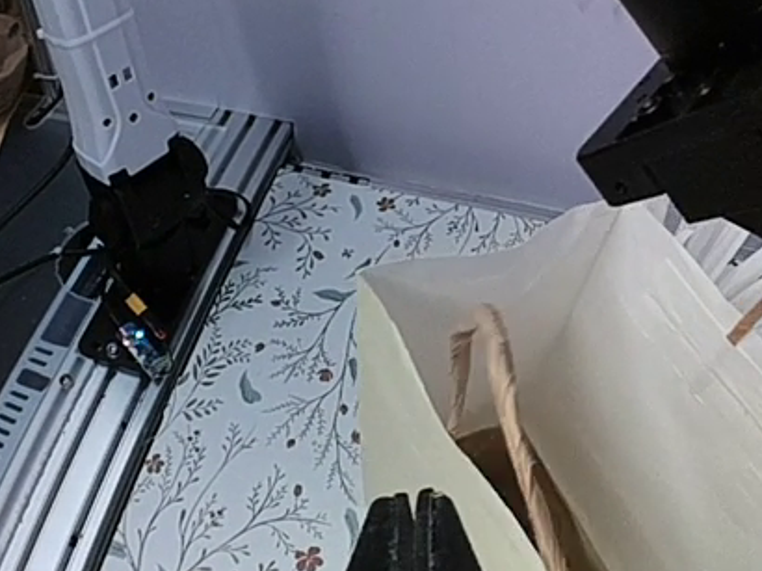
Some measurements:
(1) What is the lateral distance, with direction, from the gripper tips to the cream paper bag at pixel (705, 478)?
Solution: I'd say 0.126m right.
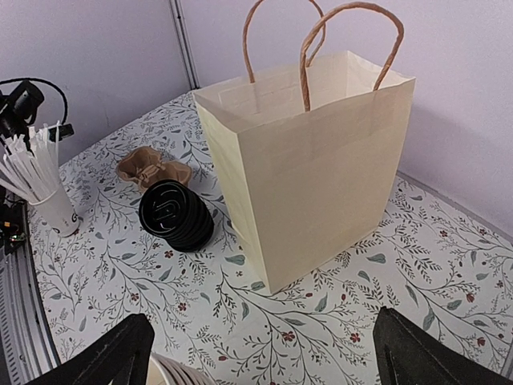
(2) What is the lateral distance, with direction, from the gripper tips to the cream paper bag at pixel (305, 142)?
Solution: I'd say 0.039m right.
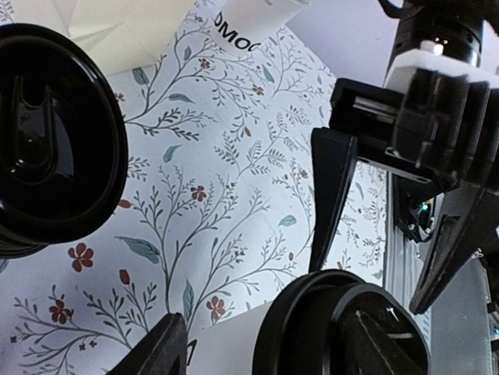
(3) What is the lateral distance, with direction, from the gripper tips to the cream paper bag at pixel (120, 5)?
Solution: I'd say 0.096m left.
